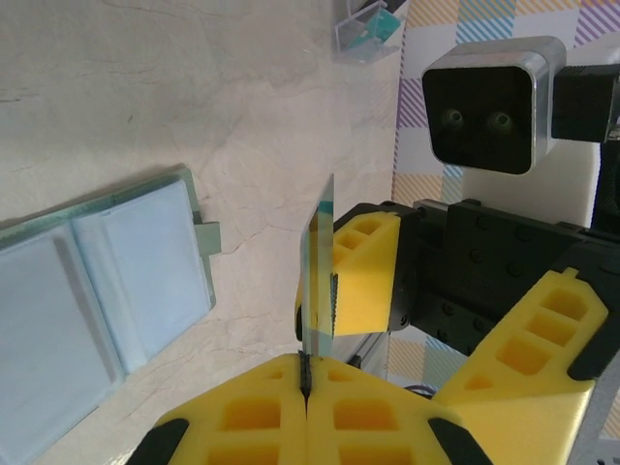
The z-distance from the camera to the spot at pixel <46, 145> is 6.6 inches.
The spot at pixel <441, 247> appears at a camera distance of 7.0 inches.
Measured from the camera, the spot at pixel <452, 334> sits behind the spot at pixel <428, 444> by 4.8 inches.
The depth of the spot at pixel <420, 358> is 31.5 inches.
